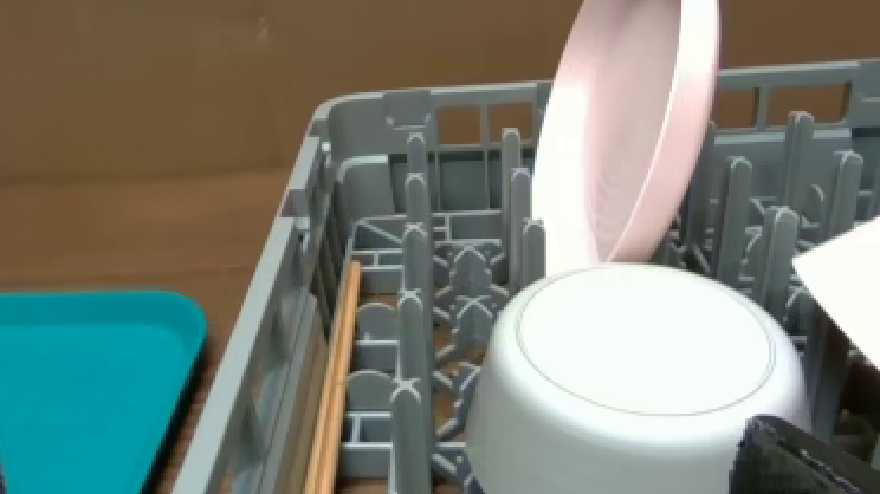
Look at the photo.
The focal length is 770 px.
**Compute the distance from the fingertips to the grey rack at <382, 178>.**
39.4 cm

